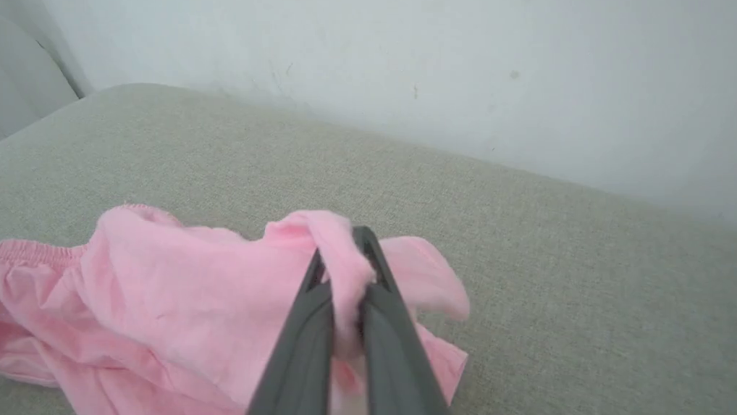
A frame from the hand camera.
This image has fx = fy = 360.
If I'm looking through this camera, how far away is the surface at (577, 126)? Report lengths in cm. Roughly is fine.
44 cm
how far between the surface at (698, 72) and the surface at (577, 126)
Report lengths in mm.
119 mm
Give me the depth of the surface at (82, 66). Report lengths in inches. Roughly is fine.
37 in
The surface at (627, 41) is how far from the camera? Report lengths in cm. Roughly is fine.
36 cm
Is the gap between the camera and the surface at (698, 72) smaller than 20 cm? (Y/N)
N
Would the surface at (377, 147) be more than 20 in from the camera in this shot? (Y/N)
N
